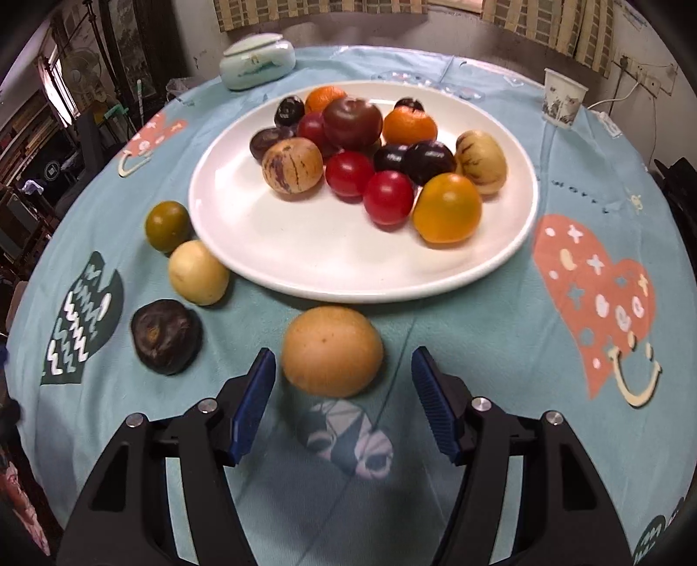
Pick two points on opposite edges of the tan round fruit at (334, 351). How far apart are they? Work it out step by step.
Physical size ≈ 4.6 cm
Edge pixels: (281, 345), (383, 358)
Size in the image = sqrt((383 - 281)^2 + (358 - 345)^2) = 103 px
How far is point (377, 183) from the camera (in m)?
0.14
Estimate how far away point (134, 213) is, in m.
0.20
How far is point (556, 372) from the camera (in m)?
0.11
